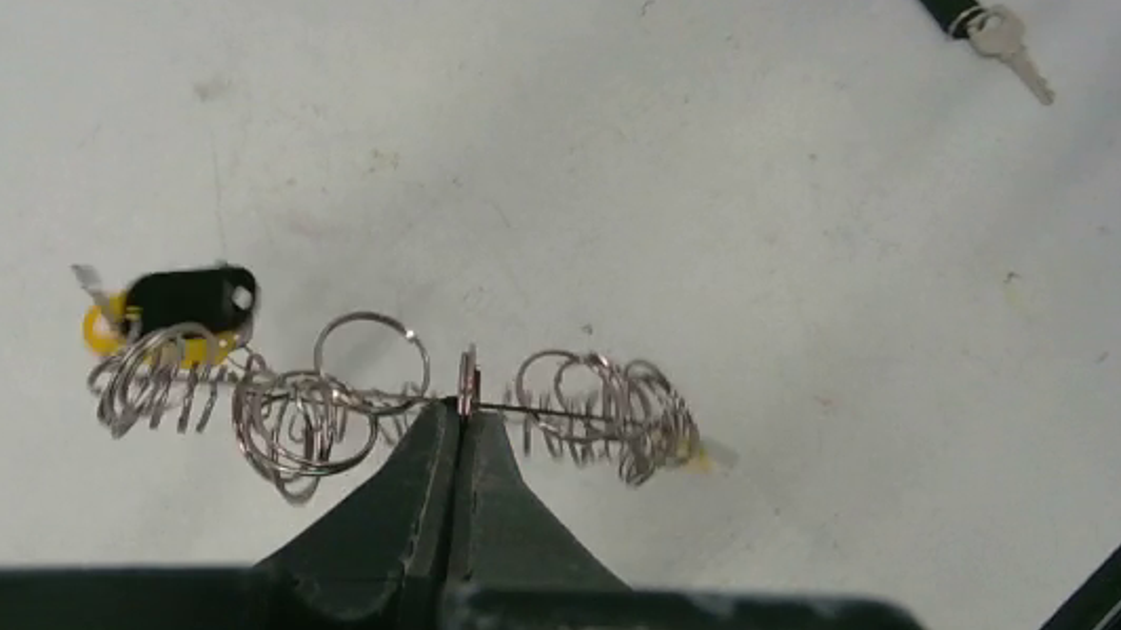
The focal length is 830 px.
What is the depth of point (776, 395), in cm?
36.5
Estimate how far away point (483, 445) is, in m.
0.122
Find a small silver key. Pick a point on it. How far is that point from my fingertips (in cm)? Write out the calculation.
Where the fingertips would meet: at (465, 427), depth ≈ 14.9 cm
Small silver key: at (995, 32), depth ≈ 38.2 cm
Ahead = object depth - fingertip depth = 38.2 - 14.9 = 23.3 cm
Right of the fingertips ≈ 23.9 cm
Down from the fingertips ≈ -15.7 cm
Distance = √(ahead² + right² + down²) = √(23.3² + 23.9² + (-15.7)²) = 36.9 cm
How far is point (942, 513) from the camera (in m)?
0.351
